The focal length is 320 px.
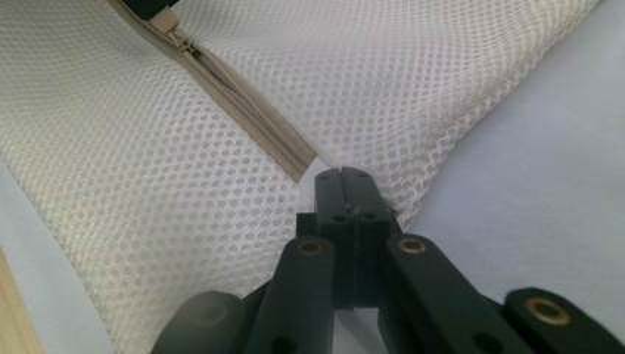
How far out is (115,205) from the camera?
9.5cm

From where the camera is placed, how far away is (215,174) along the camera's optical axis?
9.7cm

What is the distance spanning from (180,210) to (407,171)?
67mm

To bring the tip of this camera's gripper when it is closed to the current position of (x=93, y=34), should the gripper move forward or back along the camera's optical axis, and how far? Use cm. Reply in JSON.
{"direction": "forward", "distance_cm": 4.3}

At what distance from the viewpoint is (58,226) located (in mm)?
94

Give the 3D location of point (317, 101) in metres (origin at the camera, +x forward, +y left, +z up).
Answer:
(0.110, -0.002, 0.026)

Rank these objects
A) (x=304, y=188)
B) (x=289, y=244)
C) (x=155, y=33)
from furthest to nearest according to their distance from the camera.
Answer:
1. (x=155, y=33)
2. (x=304, y=188)
3. (x=289, y=244)

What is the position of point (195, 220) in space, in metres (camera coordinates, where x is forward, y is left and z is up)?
(0.091, 0.033, -0.013)

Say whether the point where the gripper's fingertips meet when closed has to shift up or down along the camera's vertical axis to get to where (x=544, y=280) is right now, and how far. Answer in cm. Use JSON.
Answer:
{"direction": "down", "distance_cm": 2.6}

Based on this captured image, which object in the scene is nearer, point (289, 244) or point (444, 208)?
point (289, 244)

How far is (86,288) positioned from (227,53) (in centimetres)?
9.6

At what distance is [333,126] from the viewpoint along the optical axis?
10.4 centimetres

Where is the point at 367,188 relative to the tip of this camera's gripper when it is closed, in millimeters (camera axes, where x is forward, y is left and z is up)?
(-24, -6, 3)

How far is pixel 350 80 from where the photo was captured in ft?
0.383

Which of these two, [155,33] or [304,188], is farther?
[155,33]

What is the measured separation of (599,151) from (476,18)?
80 millimetres

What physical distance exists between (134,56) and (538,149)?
179 mm

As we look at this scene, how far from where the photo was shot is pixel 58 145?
11.3 cm

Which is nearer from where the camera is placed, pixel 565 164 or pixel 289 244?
pixel 289 244

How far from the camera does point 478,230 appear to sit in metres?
0.109

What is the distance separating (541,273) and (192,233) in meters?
0.107

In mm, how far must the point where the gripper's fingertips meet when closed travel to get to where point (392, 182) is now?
25

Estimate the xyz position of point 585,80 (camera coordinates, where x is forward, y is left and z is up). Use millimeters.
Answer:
(134, -116, 41)

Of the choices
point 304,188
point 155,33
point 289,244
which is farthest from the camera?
point 155,33

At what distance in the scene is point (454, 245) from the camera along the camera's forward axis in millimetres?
96

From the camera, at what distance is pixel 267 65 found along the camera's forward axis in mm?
124

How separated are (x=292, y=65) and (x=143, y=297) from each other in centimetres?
9.2
